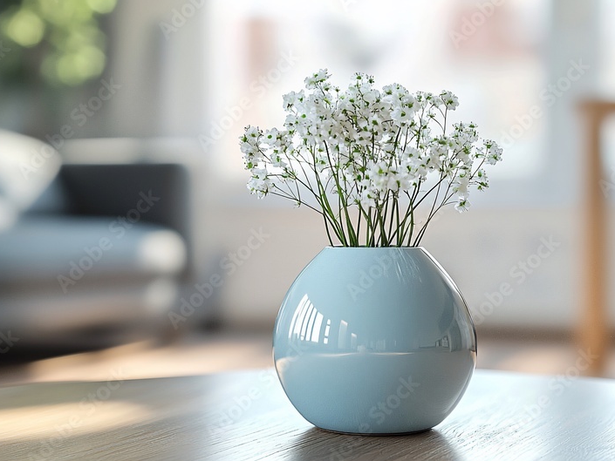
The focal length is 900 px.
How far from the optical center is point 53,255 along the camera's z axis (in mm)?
2529

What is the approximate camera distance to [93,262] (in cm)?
261

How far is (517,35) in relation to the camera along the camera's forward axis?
285cm

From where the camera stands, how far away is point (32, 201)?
2.88 metres

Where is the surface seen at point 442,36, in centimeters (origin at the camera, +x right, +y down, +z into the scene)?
(45, -64, 297)

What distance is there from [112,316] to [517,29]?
5.09 ft

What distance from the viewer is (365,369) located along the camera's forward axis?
755 mm

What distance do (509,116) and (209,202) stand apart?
1.12 meters

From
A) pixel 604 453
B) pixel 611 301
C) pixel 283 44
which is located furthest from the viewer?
pixel 283 44

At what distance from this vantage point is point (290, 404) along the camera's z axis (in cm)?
89

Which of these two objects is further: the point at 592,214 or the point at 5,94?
the point at 5,94

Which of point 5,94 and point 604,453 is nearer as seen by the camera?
point 604,453

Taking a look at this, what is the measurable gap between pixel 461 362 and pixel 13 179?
92.8 inches

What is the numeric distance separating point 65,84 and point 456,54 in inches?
57.6

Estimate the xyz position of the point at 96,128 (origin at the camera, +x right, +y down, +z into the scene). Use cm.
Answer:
(-80, -39, 338)

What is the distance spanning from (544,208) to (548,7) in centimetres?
62

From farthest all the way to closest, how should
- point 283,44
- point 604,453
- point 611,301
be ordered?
1. point 283,44
2. point 611,301
3. point 604,453

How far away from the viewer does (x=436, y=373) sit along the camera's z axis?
0.76 meters

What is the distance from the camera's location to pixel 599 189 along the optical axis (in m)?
2.62

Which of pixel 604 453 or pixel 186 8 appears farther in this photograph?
pixel 186 8

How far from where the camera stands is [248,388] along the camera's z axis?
98cm

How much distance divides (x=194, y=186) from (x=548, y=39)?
133 cm

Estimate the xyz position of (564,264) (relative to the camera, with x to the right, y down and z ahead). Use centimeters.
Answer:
(78, 10, 272)
